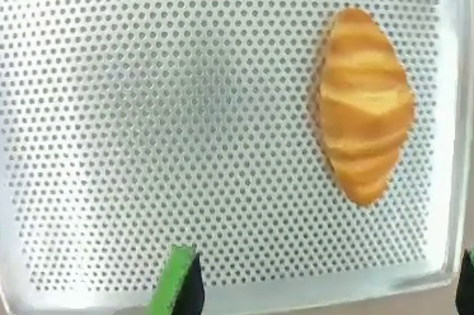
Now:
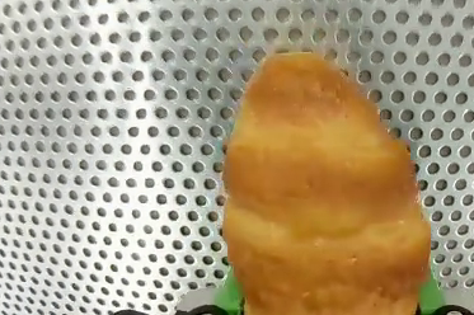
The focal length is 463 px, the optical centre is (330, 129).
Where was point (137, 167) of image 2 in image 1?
[249, 80]
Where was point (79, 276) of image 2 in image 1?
[197, 161]
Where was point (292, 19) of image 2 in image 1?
[333, 1]
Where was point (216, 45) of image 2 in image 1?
[297, 13]
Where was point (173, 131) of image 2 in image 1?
[271, 59]
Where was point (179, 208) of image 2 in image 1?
[272, 103]
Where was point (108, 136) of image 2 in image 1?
[234, 62]
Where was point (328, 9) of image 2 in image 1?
out of view
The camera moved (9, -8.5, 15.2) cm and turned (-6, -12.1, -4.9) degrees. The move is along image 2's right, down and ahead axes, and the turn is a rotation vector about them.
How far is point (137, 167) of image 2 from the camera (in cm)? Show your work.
Same point in image 1: (249, 80)
Lens distortion: too large to triangulate
Estimated depth ≈ 16.9 cm
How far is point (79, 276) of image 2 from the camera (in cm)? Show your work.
Same point in image 1: (197, 161)
Lens distortion: too large to triangulate
Estimated depth ≈ 18.5 cm
